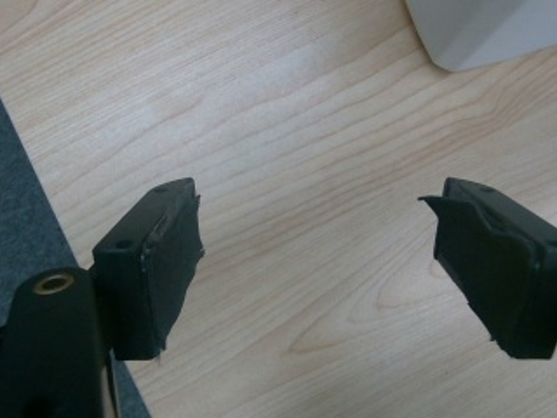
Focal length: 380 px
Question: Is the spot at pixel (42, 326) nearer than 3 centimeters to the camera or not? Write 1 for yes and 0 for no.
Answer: 0

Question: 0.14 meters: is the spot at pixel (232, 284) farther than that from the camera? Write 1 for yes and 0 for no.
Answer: 1

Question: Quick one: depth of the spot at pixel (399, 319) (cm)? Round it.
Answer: Depth: 18 centimeters.

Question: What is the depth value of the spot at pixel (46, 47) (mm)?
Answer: 197 millimeters or so.

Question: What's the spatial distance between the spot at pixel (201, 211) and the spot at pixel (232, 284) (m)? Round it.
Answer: Roughly 0.04 meters.

